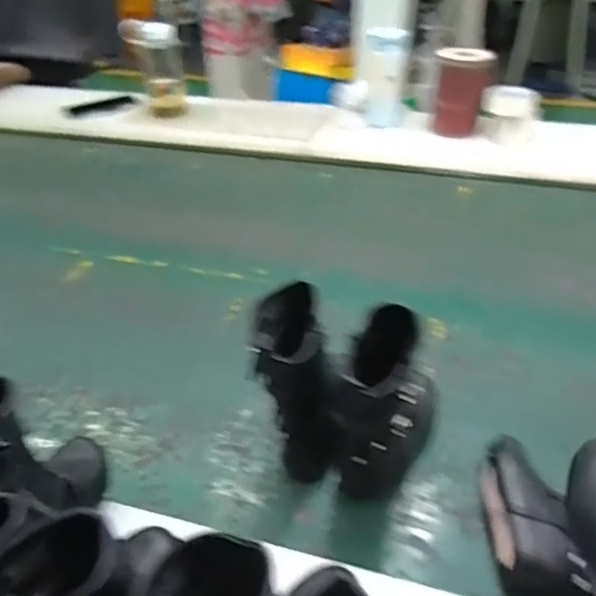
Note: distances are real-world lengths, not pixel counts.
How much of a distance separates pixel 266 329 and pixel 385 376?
0.114 metres

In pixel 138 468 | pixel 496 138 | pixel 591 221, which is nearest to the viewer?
pixel 138 468

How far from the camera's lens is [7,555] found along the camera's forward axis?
0.915 ft

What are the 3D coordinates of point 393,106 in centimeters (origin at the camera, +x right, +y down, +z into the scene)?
(20.1, -40.4, 126.5)

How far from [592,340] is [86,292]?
0.727 meters

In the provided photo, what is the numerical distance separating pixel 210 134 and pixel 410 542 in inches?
42.99

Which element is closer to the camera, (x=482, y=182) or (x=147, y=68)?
(x=482, y=182)

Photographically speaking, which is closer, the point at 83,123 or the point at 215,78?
the point at 83,123

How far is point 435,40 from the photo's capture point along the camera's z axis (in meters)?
2.315

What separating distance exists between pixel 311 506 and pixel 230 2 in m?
1.421

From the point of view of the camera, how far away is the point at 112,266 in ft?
3.107

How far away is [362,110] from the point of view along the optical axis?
52.48 inches

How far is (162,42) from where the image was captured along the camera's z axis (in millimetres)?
1210

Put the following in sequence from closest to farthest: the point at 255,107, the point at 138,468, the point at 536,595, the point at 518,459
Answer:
the point at 536,595 → the point at 518,459 → the point at 138,468 → the point at 255,107

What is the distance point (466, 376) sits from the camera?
69.5 cm

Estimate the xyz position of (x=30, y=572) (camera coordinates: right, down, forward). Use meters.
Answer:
(-0.129, 0.132, 0.288)

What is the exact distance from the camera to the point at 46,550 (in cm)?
29.3

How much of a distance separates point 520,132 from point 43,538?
118.3cm

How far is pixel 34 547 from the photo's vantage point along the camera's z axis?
287mm

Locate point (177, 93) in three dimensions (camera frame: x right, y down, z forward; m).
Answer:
(-0.271, -0.460, 1.348)

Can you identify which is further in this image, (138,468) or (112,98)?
(112,98)

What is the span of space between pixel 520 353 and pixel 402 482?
0.731ft

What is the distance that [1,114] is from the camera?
1.333m
